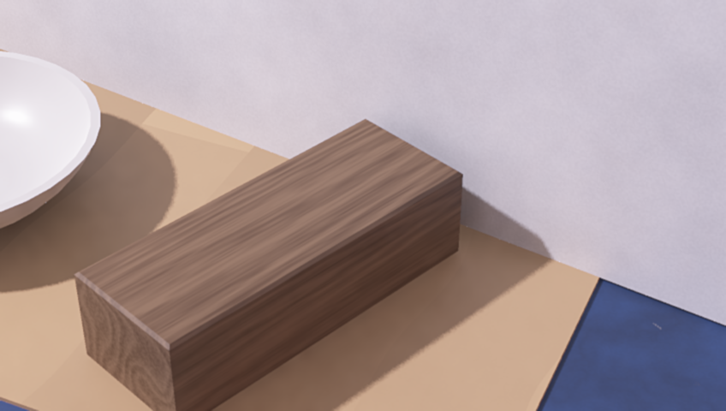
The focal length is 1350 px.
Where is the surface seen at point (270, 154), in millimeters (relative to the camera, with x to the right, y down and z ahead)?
(-30, -17, 440)

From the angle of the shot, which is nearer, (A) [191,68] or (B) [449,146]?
(B) [449,146]

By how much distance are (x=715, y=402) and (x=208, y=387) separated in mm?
132

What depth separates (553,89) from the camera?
0.366 metres

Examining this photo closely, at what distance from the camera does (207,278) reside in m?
0.344

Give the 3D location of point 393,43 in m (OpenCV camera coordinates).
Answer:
(0.009, -0.047, 0.389)

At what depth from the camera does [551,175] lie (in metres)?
0.382

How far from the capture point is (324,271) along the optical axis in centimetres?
35.5

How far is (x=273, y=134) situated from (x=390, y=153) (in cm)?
6.1

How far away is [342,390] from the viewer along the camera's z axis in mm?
354

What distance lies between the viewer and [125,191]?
16.68 inches

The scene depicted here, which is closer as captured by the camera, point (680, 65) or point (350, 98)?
point (680, 65)

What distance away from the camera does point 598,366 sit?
364 millimetres

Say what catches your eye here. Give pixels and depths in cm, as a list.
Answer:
- block [268, 268]: 34.7 cm

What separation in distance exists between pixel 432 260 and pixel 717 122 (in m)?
0.093

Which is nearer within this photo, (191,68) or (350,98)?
(350,98)

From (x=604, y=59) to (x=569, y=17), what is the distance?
0.56 inches

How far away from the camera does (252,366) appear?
13.82 inches
